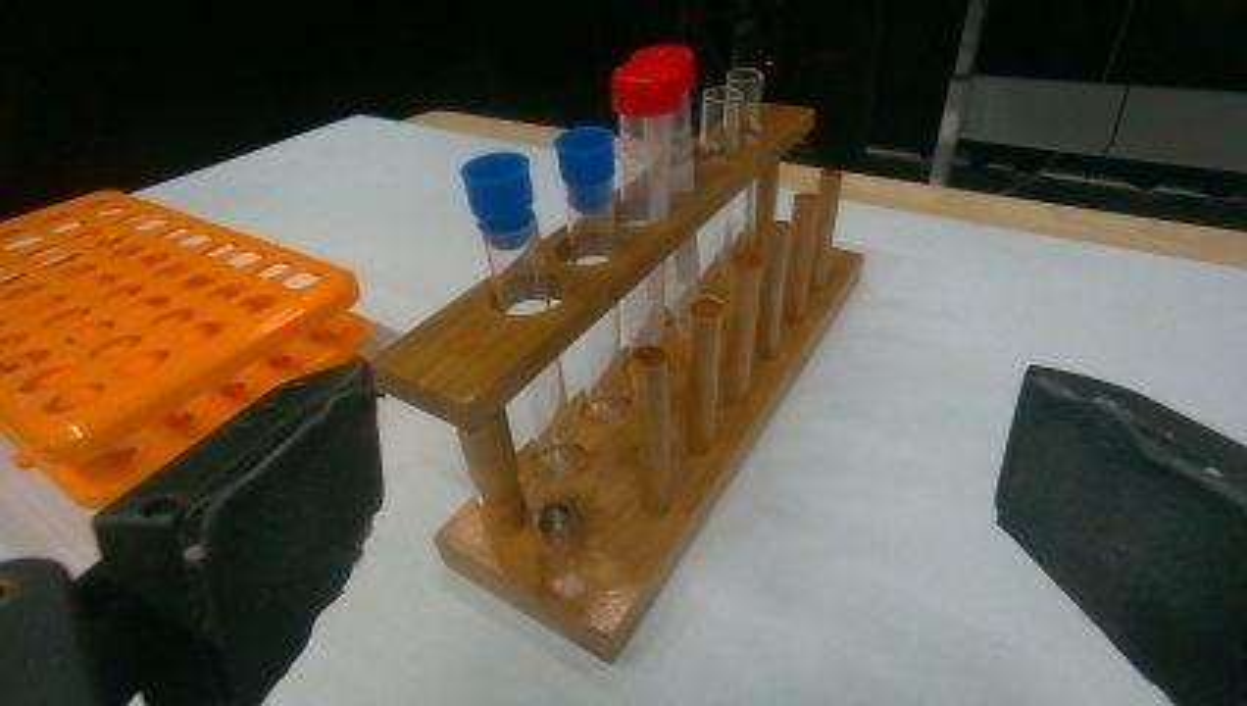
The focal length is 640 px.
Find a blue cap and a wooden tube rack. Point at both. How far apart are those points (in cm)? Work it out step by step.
Blue cap: pixel (495, 172), depth ~ 16.6 cm
Wooden tube rack: pixel (466, 360), depth ~ 15.6 cm
Offset in the image plane ~ 4.9 cm
Depth offset = 16.6 - 15.6 = 1.0 cm
Distance = sqrt(offset in the image plane**2 + depth offset**2) = sqrt(4.9**2 + 1.0**2) = 5.0 cm
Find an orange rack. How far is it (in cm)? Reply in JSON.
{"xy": [166, 316], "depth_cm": 26.1}
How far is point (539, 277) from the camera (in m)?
0.18
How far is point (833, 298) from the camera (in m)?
0.29
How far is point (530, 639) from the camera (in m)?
0.19
